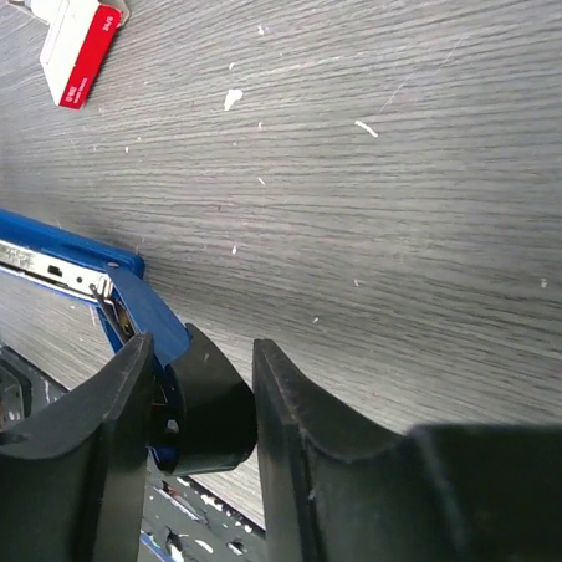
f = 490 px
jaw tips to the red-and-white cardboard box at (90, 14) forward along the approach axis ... 17 centimeters.
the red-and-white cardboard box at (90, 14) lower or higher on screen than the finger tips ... Higher.
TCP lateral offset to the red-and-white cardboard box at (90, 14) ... 6 centimeters left.
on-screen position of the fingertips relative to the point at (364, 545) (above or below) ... Above.
